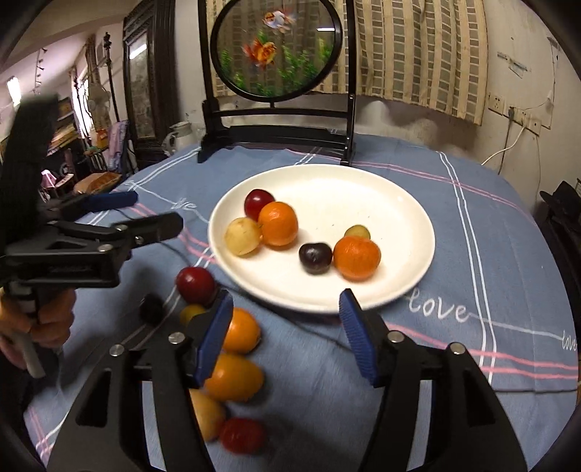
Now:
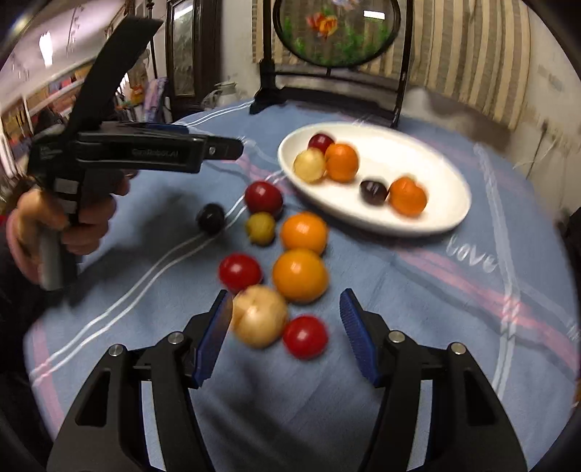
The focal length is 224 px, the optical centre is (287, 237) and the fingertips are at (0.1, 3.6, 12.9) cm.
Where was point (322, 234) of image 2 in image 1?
[251, 328]
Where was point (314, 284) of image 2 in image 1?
[242, 387]
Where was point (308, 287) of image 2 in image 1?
[235, 390]
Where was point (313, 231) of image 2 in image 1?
[240, 328]
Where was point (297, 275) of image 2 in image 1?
[222, 380]
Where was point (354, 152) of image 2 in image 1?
[292, 210]
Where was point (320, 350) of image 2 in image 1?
[256, 449]
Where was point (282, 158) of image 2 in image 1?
[212, 235]
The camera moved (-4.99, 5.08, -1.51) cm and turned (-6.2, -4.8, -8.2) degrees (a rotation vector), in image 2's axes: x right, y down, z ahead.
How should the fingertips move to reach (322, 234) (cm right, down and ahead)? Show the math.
Match in image 1: (251, 328)
Lens distortion: too large to triangulate
Depth ≈ 17.4 cm
Right of the camera = (x − centre x) × depth / focal length = (322 − 287) × 17.4 / 224 = 2.7 cm
Down from the camera = (y − centre y) × depth / focal length = (234 − 237) × 17.4 / 224 = -0.2 cm
Offset = (right, down, depth) − fingertips = (2.7, -0.2, 17.4) − (0.1, 3.6, 12.9) = (2.6, -3.8, 4.5) cm
Would closing now pinch that exact spot? no
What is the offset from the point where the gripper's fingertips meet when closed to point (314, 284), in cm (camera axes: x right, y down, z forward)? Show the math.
Match in image 1: (242, 387)
Lens distortion: too large to triangulate
Depth ≈ 14.5 cm
Right of the camera = (x − centre x) × depth / focal length = (314 − 287) × 14.5 / 224 = 1.7 cm
Down from the camera = (y − centre y) × depth / focal length = (284 − 237) × 14.5 / 224 = 3.0 cm
Offset = (right, down, depth) − fingertips = (1.7, 3.0, 14.5) − (0.1, 3.6, 12.9) = (1.6, -0.6, 1.6) cm
Would closing now pinch that exact spot? no
